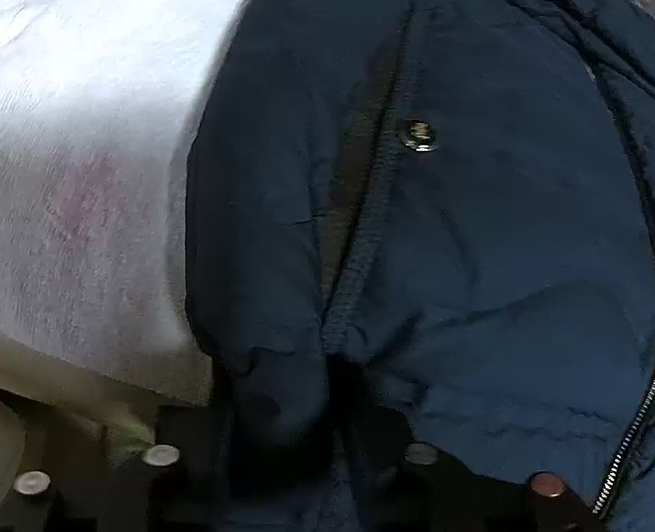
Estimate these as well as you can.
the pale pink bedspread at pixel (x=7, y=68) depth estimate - 139 mm
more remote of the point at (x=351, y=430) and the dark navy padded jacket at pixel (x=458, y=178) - The dark navy padded jacket at pixel (x=458, y=178)
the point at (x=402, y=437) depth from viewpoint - 81 mm
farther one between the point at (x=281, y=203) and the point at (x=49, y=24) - The point at (x=49, y=24)
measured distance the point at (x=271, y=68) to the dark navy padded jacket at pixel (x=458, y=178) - 81 mm
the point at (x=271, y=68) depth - 145 mm
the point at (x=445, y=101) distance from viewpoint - 163 mm
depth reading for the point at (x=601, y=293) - 155 mm
